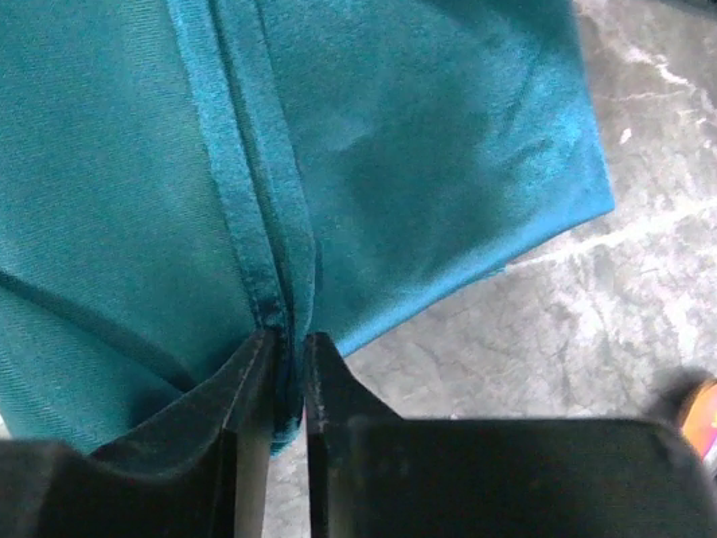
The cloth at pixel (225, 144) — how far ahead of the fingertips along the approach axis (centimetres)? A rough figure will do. Approximately 3 centimetres
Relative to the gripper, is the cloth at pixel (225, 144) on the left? Yes
